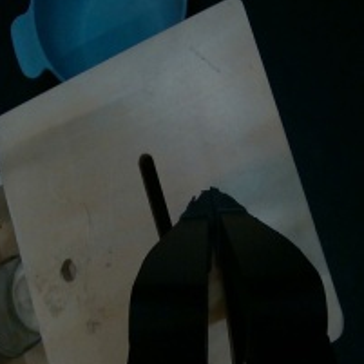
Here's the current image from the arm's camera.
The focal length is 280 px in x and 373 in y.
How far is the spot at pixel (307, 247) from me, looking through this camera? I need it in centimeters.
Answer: Roughly 15.4 cm.
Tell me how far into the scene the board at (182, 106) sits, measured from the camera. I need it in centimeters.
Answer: It's roughly 16.1 cm from the lens.
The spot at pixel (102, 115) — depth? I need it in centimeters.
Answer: It's about 16.2 cm away.
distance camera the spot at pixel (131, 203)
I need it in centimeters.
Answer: About 15.9 cm.
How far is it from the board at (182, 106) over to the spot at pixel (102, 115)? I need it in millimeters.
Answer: My estimate is 45 mm.
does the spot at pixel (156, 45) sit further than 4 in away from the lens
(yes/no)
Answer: yes
